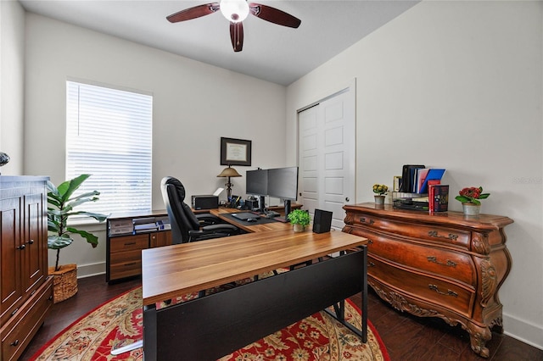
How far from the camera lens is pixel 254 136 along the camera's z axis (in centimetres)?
403

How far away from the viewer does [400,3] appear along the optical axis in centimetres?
229

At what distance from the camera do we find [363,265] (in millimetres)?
1665

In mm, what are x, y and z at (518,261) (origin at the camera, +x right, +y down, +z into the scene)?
(1925, 631, 1688)

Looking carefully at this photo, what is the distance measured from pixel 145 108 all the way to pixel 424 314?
3.98 m

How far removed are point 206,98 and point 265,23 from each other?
151 centimetres

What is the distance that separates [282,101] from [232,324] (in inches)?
159

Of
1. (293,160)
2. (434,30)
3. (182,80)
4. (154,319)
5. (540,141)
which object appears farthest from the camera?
(293,160)

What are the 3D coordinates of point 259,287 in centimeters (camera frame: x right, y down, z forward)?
(-7, 59, 118)

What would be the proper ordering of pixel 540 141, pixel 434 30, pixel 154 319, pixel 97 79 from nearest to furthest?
pixel 154 319, pixel 540 141, pixel 434 30, pixel 97 79

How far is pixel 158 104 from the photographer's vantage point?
10.5 feet

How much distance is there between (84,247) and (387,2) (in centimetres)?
449

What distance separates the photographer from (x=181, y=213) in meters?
1.97

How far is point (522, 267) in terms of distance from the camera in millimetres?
1677

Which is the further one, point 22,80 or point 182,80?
point 182,80

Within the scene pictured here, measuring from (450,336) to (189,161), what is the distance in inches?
140

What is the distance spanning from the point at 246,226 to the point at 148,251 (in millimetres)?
958

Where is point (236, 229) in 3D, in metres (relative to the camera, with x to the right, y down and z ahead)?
(-0.37, 0.52, 2.31)

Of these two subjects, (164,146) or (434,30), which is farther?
(164,146)

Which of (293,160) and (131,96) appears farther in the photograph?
(293,160)

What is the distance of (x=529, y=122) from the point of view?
65.0 inches

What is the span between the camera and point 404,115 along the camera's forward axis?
242 centimetres

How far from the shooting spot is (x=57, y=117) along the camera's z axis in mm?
2631
